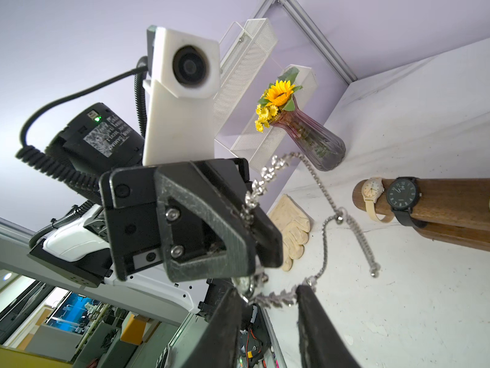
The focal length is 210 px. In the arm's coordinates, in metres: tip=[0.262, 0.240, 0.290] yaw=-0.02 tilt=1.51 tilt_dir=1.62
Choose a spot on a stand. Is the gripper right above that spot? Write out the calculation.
Stand: pixel (454, 201)
Where the gripper would land: (268, 297)
Error right in the image: about 0.104 m
Error up in the image: about 0.132 m
Image right, in the arm's axes = (cos(yaw), sin(yaw)) = (cos(-0.02), sin(-0.02)) = (1.000, -0.020)
Image up, in the arm's axes = (-sin(yaw), cos(yaw)) = (0.020, 1.000)
Move = error right * image right + error up * image up = 0.104 * (1.000, -0.020) + 0.132 * (0.020, 1.000) = (0.107, 0.130) m
Target = tip + move = (0.262, 0.240) + (0.107, 0.130) = (0.369, 0.370) m
Length of the move = sqrt(0.107^2 + 0.130^2) = 0.168 m
Lined up (within 0.02 m)? 0.168 >= 0.02, so no
